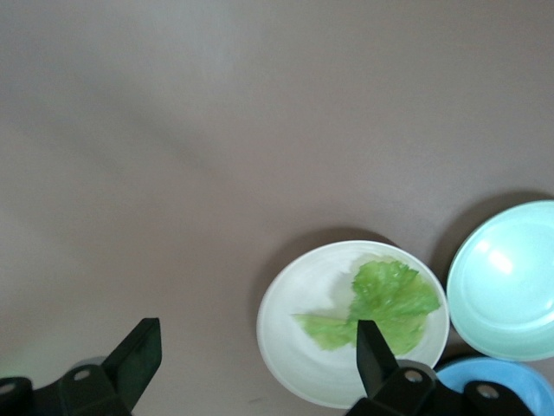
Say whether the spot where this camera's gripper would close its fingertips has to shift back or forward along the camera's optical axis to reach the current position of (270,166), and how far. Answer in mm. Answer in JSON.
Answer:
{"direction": "forward", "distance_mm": 220}

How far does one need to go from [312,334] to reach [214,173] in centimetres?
23.0

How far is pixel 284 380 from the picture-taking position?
1.350 feet

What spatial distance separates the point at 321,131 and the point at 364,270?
0.17 m

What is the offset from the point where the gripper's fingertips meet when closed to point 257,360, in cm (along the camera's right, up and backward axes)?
(-1.9, -13.5, -28.0)

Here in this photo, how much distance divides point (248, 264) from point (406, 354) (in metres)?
0.23

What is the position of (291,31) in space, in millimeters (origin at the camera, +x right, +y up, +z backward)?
(12, 189, -350)

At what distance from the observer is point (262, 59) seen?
357mm

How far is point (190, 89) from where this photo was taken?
0.37 meters

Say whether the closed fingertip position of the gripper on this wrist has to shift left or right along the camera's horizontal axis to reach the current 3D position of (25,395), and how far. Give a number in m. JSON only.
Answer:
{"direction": "left", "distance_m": 0.064}

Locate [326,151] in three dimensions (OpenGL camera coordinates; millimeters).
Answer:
(53, 68, -379)

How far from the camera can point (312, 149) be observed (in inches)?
14.91

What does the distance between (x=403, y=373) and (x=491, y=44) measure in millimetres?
379

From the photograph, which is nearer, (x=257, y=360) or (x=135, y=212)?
(x=135, y=212)

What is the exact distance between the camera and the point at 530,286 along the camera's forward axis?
1.322 ft

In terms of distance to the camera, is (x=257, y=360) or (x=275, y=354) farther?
(x=257, y=360)

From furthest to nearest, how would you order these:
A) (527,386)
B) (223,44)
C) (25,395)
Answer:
(527,386) > (223,44) > (25,395)

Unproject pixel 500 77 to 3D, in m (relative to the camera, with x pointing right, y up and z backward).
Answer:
(0.237, 0.144, -0.356)

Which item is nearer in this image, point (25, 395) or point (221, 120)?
point (25, 395)

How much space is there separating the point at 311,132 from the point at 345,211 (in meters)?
0.10

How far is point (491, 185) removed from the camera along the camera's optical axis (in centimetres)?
38.3

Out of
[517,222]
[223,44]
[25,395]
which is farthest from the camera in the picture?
[517,222]

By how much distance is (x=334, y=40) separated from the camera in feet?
1.15

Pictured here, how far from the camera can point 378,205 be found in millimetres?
392

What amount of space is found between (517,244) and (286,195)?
0.28 m

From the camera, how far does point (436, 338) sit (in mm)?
398

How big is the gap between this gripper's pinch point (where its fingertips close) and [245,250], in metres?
0.25
